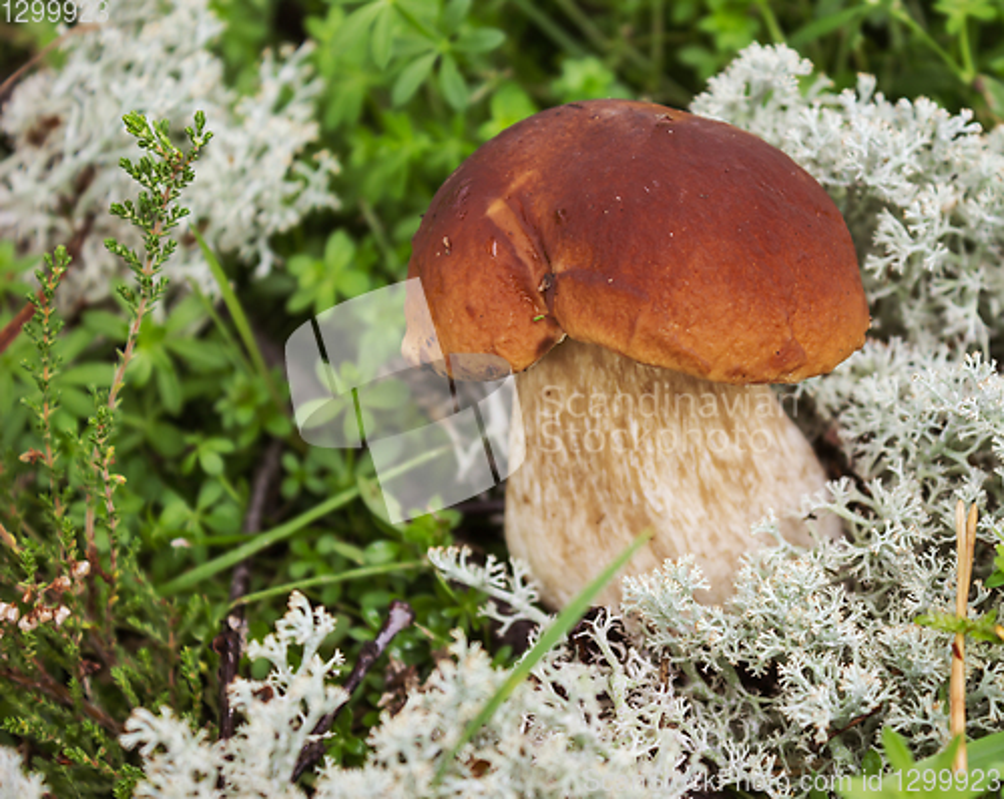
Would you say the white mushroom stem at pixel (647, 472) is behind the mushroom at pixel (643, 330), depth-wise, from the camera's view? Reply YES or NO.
YES.
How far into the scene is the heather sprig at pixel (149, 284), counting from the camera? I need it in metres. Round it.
0.19 metres.
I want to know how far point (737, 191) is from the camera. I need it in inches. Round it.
8 inches.
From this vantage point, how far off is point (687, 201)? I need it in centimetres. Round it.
19 centimetres.
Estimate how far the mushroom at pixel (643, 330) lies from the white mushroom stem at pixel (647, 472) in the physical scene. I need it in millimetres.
47 millimetres.
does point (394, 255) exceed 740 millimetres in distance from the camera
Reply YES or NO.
NO.
